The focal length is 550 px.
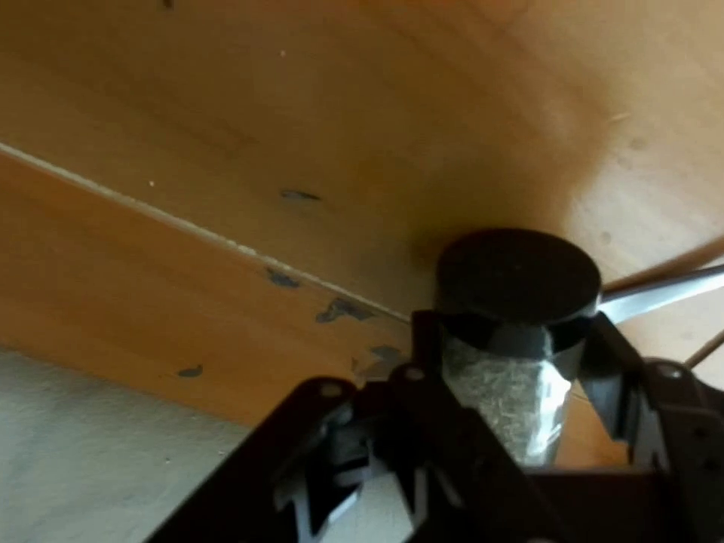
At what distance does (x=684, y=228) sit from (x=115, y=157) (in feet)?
0.55

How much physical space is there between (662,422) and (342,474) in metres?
0.06

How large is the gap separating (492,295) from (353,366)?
8.0 cm

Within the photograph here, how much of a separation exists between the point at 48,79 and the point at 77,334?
9.2cm

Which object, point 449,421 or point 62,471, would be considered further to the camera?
point 62,471

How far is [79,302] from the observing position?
7.66 inches

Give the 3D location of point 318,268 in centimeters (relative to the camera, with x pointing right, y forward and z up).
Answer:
(-1.4, 18.0, 0.1)

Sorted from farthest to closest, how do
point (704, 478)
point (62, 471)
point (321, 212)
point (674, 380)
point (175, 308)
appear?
point (62, 471), point (175, 308), point (321, 212), point (674, 380), point (704, 478)

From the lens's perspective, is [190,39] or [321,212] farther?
[321,212]

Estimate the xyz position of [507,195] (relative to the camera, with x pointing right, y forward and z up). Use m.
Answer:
(0.043, 0.160, 0.022)

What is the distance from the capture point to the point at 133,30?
14.0 centimetres

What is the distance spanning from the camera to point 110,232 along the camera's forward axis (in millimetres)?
176

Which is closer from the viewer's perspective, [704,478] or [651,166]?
[704,478]

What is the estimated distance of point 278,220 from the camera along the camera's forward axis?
0.557ft

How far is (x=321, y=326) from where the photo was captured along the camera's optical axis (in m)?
0.20

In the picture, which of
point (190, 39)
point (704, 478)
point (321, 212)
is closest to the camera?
point (704, 478)

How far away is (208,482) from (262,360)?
114 millimetres

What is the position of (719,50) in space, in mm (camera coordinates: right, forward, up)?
(89, 131, 55)

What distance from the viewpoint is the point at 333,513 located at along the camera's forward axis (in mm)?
116

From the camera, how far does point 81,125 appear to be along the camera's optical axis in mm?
156

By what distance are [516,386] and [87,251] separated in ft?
0.45

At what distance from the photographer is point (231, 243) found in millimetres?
176

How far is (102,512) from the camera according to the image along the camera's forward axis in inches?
9.52
